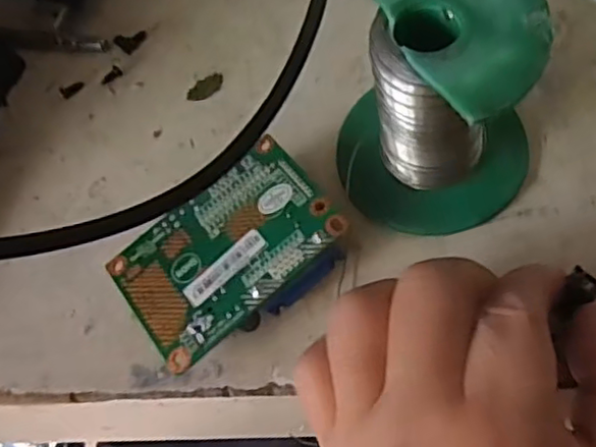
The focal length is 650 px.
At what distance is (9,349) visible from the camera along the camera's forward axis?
238 millimetres

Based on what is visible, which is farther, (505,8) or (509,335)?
(505,8)

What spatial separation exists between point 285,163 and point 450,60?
0.244 feet

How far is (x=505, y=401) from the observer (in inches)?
5.77

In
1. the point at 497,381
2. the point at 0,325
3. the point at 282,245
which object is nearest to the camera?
the point at 497,381

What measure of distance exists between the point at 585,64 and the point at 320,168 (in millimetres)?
113

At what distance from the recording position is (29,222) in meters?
0.255

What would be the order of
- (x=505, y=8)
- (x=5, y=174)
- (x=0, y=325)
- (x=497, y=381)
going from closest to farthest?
(x=497, y=381) < (x=505, y=8) < (x=0, y=325) < (x=5, y=174)

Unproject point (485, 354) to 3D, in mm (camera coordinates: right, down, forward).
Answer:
(47, 33, 157)

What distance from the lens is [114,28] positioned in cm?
28.8

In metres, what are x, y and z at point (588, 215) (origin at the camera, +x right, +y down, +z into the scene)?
(0.103, -0.003, 0.215)

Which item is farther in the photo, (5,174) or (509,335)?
(5,174)

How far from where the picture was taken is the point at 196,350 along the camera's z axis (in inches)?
8.38

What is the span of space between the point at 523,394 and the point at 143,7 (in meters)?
0.225

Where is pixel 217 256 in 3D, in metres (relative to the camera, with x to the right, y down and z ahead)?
(-0.024, 0.011, 0.224)

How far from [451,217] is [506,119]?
4.5 cm

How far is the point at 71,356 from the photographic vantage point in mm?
232

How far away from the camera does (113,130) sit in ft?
0.884

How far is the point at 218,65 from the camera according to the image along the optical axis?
0.900 ft

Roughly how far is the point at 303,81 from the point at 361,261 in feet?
0.259

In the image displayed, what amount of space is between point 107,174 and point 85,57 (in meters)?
0.055

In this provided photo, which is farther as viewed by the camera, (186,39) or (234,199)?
(186,39)

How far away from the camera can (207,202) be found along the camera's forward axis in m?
0.235
